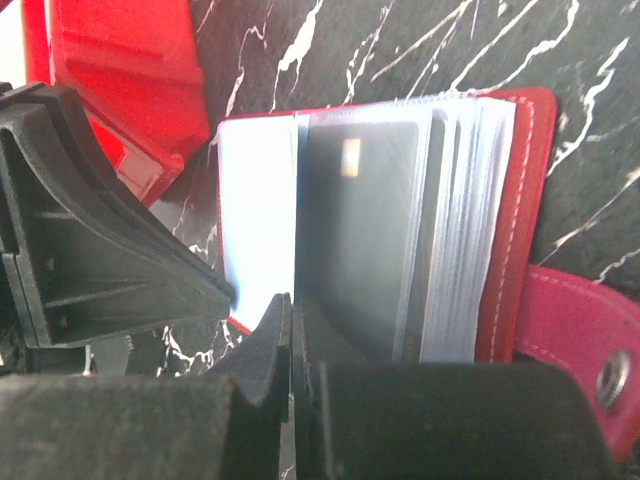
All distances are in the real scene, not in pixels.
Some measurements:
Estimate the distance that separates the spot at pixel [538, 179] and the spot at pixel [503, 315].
36 mm
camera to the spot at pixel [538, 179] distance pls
104 mm
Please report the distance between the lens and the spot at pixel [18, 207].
146 mm
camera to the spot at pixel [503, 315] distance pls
114 mm
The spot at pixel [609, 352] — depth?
97 mm
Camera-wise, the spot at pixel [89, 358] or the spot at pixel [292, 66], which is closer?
the spot at pixel [292, 66]
